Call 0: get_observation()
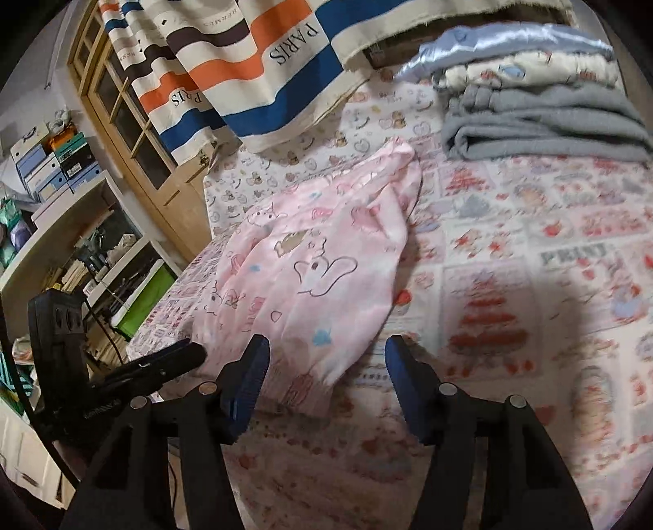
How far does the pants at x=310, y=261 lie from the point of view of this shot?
0.180 m
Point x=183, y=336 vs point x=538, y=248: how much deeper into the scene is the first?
0.146 m
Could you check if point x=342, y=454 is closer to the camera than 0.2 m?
yes
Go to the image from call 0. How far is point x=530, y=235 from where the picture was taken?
0.121 m
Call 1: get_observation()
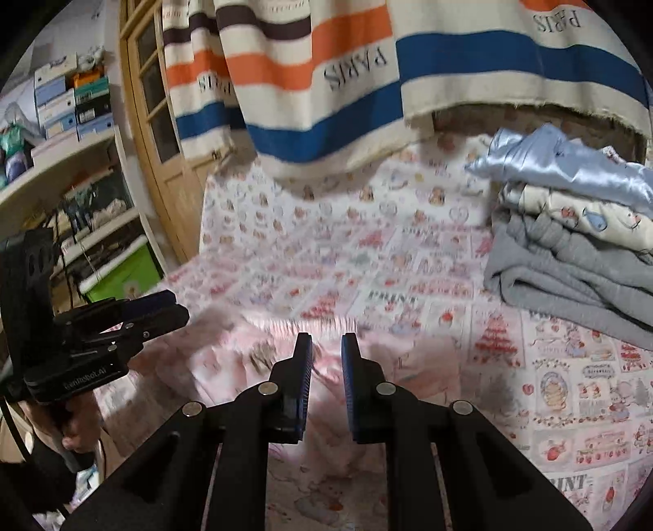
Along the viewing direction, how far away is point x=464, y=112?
0.347 m
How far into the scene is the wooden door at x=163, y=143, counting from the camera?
0.914 m
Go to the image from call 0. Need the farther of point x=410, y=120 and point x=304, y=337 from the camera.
point x=410, y=120
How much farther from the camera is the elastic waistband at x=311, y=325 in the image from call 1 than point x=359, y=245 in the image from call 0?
0.041 m
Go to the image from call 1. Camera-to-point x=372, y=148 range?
0.368 m
